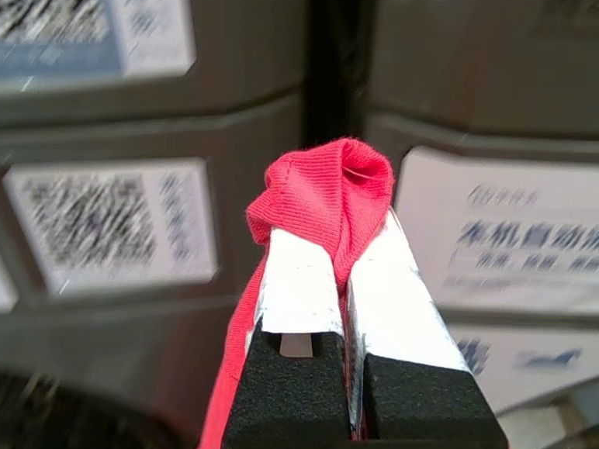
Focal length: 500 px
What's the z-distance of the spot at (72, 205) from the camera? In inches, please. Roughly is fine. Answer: About 11 inches.
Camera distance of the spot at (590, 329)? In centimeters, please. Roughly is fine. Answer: About 36 centimeters.
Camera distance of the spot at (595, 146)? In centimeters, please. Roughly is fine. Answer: About 28 centimeters.
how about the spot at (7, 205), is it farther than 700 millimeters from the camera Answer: No.
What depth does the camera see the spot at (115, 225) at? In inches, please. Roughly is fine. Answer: About 12 inches.
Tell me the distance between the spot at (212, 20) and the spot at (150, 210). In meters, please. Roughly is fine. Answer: About 0.12 meters.
